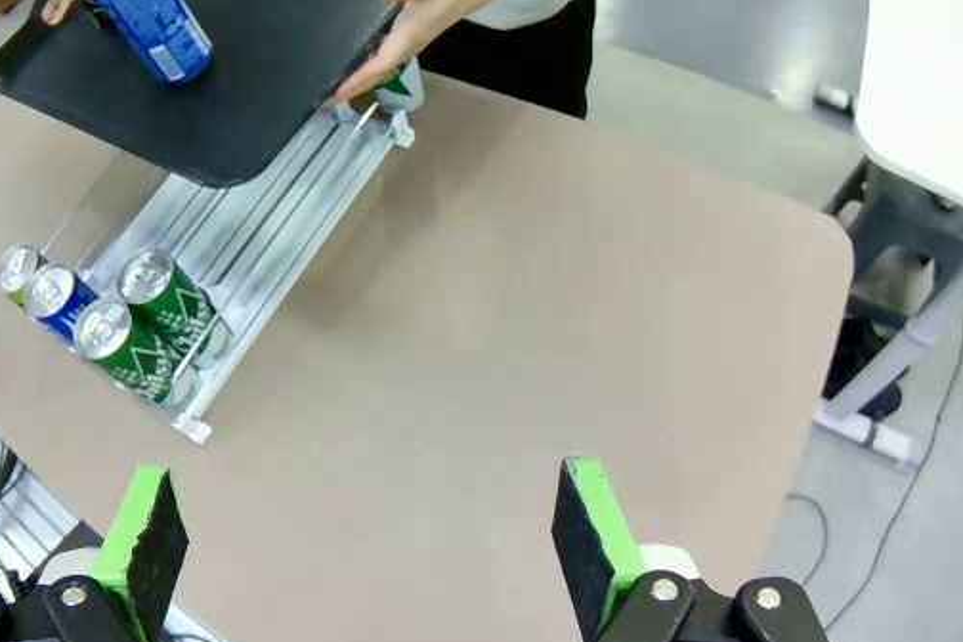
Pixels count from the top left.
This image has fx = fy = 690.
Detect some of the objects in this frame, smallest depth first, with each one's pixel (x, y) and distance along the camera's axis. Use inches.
1. green soda can: [107, 333]; 19.5 in
2. green soda can: [149, 281]; 20.1 in
3. metal can rack: [247, 245]; 26.8 in
4. green soda can: [402, 90]; 27.9 in

